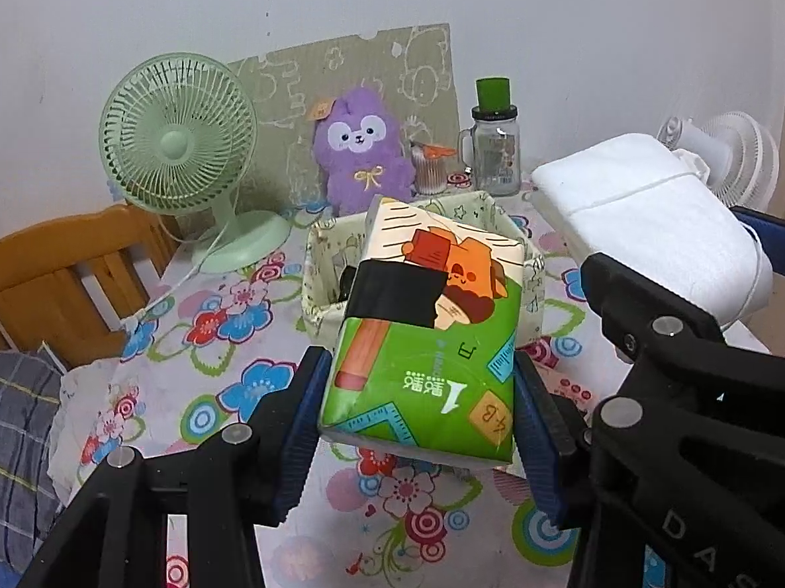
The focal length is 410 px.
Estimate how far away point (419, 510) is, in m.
0.245
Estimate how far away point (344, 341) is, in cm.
9.8
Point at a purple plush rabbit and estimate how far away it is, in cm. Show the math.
Location: (356, 142)
Edge pixels: (318, 163), (399, 138)
Span in the image = √((399 - 318)² + (163 - 138)²) = 85 px
Actual span ≈ 13.3 cm
Distance from the camera = focal length × actual span / span in the image = 410 × 13.3 / 85 = 64.2 cm
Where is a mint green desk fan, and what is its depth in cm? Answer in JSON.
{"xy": [176, 136], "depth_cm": 41.4}
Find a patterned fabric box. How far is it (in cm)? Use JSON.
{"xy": [334, 241], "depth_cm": 43.2}
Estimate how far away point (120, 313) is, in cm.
72.0
